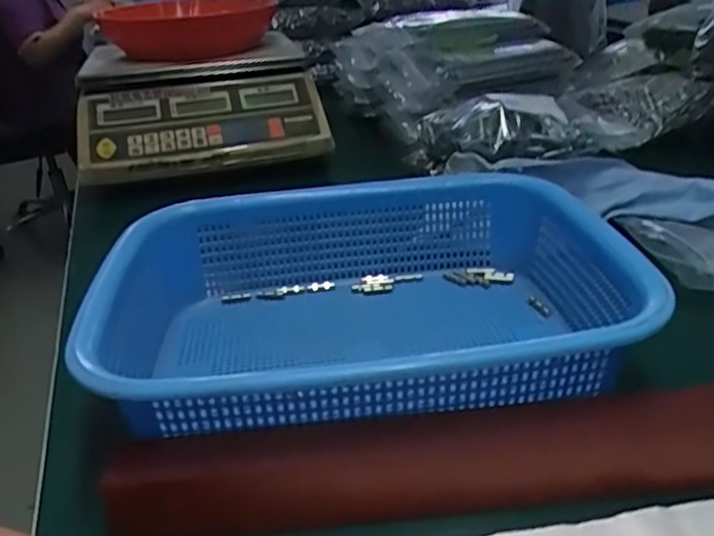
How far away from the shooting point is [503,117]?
53.2cm

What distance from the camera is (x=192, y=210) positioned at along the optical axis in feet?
1.35

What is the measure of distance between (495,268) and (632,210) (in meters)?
0.12

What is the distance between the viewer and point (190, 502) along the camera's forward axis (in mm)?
268

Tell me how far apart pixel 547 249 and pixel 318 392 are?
0.22m

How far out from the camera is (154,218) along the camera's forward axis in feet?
1.33

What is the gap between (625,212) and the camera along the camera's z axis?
481 millimetres

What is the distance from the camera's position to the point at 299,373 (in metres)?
0.25

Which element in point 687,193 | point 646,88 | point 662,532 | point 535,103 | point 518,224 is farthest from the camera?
point 646,88

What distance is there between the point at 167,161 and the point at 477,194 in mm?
323

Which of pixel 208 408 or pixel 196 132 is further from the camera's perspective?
pixel 196 132

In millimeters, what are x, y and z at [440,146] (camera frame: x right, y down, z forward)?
(79, -114, 587)

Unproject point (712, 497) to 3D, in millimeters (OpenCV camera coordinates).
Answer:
(159, 103, 279)

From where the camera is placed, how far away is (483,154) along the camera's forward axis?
1.751ft

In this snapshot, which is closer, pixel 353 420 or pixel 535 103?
pixel 353 420

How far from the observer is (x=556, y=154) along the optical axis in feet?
1.80

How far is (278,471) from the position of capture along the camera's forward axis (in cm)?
26.8

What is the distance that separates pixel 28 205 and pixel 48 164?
9.08 inches

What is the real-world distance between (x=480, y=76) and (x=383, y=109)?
0.439ft

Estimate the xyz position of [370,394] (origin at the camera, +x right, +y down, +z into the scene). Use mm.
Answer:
(6, 56, 276)

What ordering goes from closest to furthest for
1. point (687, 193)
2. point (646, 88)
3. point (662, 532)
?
point (662, 532) < point (687, 193) < point (646, 88)

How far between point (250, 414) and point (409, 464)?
7.4cm

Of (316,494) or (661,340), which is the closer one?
(316,494)
